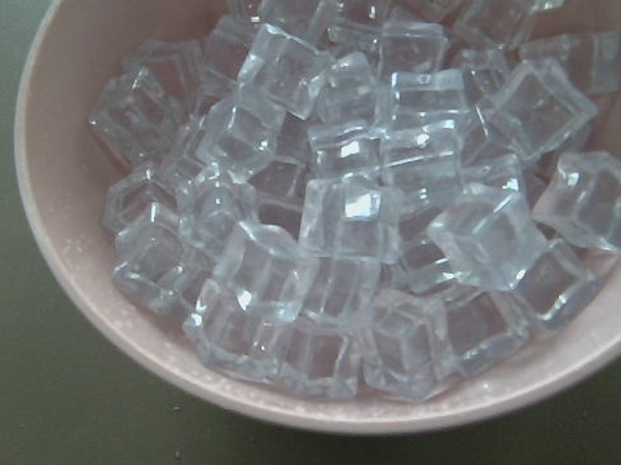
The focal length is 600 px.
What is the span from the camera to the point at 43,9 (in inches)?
12.60

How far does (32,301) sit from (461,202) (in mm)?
187

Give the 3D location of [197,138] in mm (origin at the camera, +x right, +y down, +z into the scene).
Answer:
(-40, -33, 208)

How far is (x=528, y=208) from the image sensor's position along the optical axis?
0.190 metres

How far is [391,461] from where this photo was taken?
0.225 meters

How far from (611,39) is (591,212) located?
6.8cm

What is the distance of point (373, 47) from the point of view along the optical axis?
22.1 cm

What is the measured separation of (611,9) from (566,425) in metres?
0.147

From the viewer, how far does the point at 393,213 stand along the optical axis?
190 millimetres

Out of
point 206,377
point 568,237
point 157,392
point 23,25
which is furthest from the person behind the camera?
point 23,25

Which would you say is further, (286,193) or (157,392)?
(157,392)

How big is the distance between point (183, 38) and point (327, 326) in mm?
125

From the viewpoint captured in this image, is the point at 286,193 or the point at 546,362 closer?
the point at 546,362

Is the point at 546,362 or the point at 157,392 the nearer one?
the point at 546,362

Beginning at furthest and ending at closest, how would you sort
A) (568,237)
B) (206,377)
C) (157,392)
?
1. (157,392)
2. (568,237)
3. (206,377)

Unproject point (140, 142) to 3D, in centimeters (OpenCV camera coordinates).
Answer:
(-6.1, -3.2, 21.3)

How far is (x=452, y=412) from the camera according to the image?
139 mm

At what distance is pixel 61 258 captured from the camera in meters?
0.159

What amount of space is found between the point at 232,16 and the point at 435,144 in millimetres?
94

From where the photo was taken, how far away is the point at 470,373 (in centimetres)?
18.2

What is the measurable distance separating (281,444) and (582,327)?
118 millimetres

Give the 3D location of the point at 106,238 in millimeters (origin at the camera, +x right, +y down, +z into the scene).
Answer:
(-68, 2, 199)

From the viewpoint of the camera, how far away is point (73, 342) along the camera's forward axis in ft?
0.821
